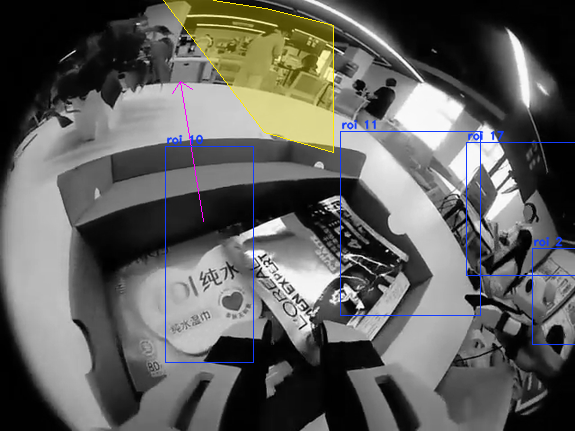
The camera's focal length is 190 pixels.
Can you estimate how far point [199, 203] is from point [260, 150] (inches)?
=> Around 8 in, point to point.
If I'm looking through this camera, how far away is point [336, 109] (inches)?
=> 100 in, roughly.
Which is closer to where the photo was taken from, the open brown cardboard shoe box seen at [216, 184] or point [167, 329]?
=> I'd say point [167, 329].
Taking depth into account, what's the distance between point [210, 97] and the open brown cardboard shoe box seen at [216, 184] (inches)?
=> My estimate is 23 in.
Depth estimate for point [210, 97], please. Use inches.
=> The depth is 18 in.
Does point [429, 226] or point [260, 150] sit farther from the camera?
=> Probably point [429, 226].
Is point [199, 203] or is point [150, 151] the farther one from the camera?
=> Point [150, 151] sits farther back.
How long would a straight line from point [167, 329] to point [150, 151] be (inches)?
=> About 8 in apart.
